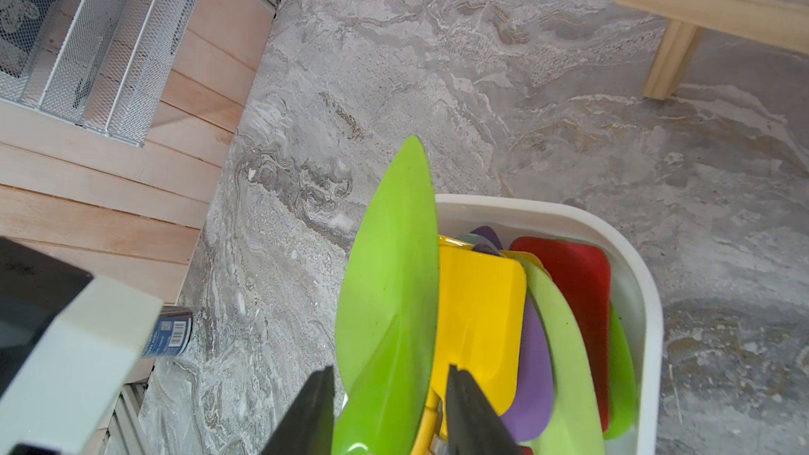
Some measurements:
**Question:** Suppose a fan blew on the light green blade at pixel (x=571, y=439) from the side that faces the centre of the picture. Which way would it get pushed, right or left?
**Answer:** right

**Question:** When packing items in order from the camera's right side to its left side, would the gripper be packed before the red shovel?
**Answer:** no

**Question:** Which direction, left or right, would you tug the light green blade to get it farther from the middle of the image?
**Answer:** right

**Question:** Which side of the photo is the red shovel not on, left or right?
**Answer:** left

